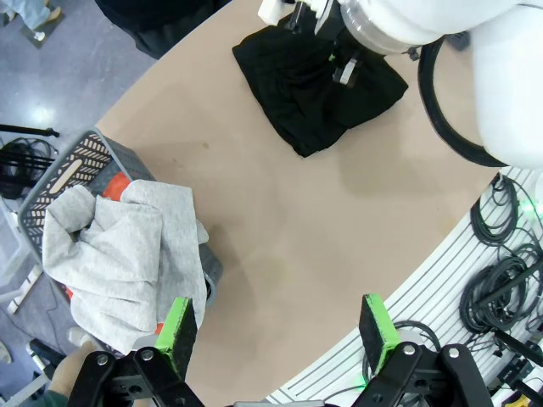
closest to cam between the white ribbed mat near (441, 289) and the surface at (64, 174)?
The surface at (64, 174) is the nearer one.

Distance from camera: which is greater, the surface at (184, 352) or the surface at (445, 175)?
The surface at (445, 175) is the farther one.

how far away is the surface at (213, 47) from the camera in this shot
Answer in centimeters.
The surface at (213, 47) sits about 49.7 centimetres away.

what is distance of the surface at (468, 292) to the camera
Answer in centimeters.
Estimated at 62.3 centimetres.

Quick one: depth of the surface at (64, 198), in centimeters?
Its depth is about 35.0 centimetres.

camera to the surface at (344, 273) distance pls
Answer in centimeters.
49.9 centimetres, roughly.

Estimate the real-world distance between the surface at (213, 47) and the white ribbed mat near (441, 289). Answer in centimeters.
That's roughly 72.6 centimetres.

